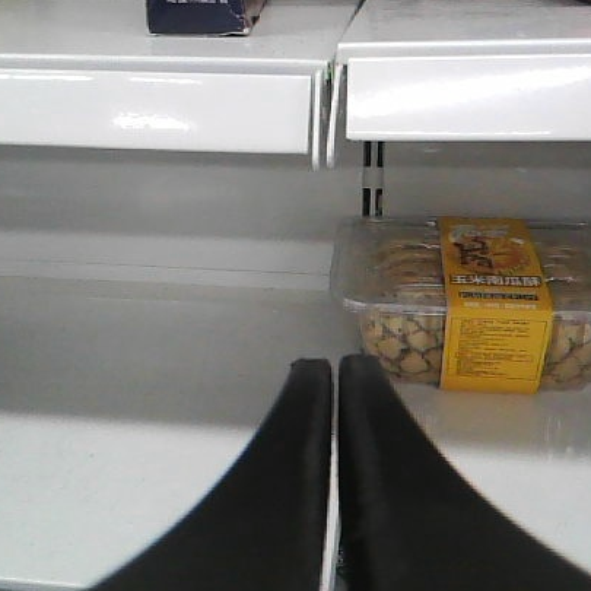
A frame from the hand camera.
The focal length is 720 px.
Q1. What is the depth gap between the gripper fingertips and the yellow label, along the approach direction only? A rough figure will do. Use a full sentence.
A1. To be level with the yellow label, the gripper must still advance 360 millimetres.

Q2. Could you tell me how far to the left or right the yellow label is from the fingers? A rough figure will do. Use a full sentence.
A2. The TCP must translate sideways to align with the yellow label, by 118 millimetres to the right.

